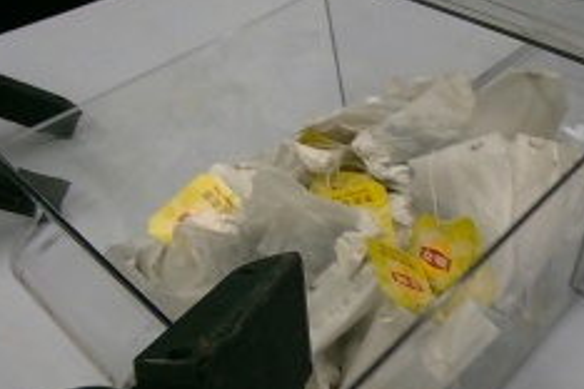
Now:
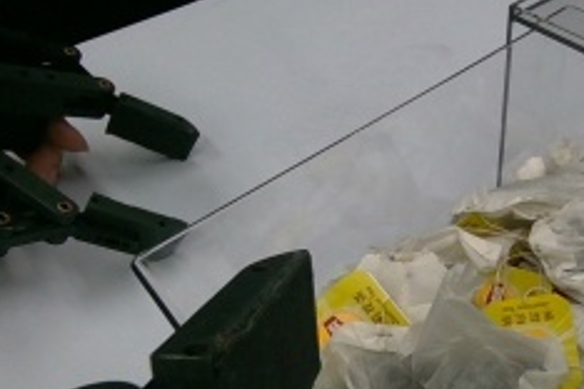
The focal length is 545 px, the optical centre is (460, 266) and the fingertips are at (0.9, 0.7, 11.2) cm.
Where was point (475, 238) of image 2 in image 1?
[309, 148]
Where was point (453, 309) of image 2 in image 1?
[272, 179]
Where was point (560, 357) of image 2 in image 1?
[371, 221]
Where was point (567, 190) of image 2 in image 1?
[385, 107]
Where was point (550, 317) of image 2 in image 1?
[369, 200]
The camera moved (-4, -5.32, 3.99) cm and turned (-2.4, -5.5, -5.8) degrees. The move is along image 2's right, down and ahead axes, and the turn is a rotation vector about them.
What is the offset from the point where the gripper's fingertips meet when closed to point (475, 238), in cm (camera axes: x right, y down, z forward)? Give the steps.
In image 1: (309, 148)
Lens distortion: small
Corrected for the turn = (309, 148) rotated by (2.4, 5.5, 5.8) degrees = (376, 115)
Disparity in y = 115 − 238 = -123 px
Pixels from centre = 115 − 266 = -151 px
Depth = (focal length × move down − pixels from centre × move ahead) ÷ disparity = (545 × (-5.32) − (-151) × 3.99) ÷ (-123) = (-2899.4 − (-602.49)) ÷ (-123) = -2296.91 ÷ (-123) = 18.7 cm
Right of the camera = (x − centre x) × depth ÷ focal length = (475 − 460) × 18.7 ÷ 545 = 0.5 cm
Down from the camera = (y − centre y) × depth ÷ focal length = (238 − 266) × 18.7 ÷ 545 = -1.0 cm
Offset = (right, down, depth) − fingertips = (0.5, -1.0, 18.7) − (0.9, 0.7, 11.2) = (-0.4, -1.7, 7.5) cm
If I closed now, would that point be between the fingertips? no
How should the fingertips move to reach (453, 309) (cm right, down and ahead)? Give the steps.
In image 1: (272, 179)
Lens distortion: small
Corrected for the turn = (272, 179) rotated by (2.4, 5.5, 5.8) degrees = (338, 142)
Disparity in y = 142 − 309 = -167 px
Pixels from centre = 142 − 266 = -124 px
Depth = (focal length × move down − pixels from centre × move ahead) ÷ disparity = (545 × (-5.32) − (-124) × 3.99) ÷ (-167) = (-2899.4 − (-494.76)) ÷ (-167) = -2404.64 ÷ (-167) = 14.4 cm
Right of the camera = (x − centre x) × depth ÷ focal length = (453 − 460) × 14.4 ÷ 545 = -0.2 cm
Down from the camera = (y − centre y) × depth ÷ focal length = (309 − 266) × 14.4 ÷ 545 = 1.1 cm
Offset = (right, down, depth) − fingertips = (-0.2, 1.1, 14.4) − (0.9, 0.7, 11.2) = (-1.1, 0.4, 3.2) cm
If I closed now, would that point be between the fingertips? no
